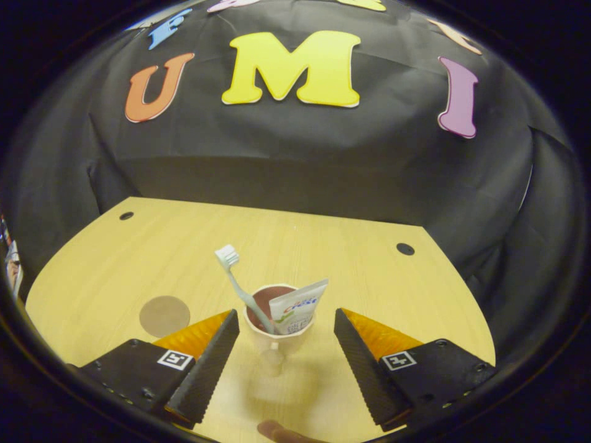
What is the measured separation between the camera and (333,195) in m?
0.523

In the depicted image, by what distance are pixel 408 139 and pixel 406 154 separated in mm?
43

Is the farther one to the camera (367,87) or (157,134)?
(157,134)

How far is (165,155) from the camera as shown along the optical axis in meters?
0.463

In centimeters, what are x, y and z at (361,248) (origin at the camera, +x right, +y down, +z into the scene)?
(15.4, 7.0, 43.6)

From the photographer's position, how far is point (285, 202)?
553mm

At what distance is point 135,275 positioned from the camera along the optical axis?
0.886 feet

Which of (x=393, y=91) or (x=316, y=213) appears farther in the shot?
(x=316, y=213)

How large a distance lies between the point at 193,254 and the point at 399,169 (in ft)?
1.769

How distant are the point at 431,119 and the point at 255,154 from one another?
0.476 metres

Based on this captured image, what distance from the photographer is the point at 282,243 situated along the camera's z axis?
433 mm

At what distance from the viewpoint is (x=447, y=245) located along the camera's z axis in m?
0.535

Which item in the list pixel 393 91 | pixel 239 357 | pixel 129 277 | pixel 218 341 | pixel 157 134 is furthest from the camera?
pixel 157 134

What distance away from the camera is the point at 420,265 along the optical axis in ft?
1.254

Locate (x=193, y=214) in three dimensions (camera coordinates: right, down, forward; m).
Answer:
(-0.287, -0.024, 0.504)

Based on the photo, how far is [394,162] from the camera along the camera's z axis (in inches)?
17.21

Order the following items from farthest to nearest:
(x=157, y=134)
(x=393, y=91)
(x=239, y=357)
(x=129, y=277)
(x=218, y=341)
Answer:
(x=157, y=134) > (x=393, y=91) > (x=129, y=277) > (x=239, y=357) > (x=218, y=341)

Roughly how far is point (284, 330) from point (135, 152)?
71.9 cm

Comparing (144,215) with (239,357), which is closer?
(239,357)

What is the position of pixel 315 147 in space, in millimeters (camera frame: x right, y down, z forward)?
(49, -204, 449)

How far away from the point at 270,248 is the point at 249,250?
0.150 ft

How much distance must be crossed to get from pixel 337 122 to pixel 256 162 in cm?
23.7

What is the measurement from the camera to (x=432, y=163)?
1.351ft
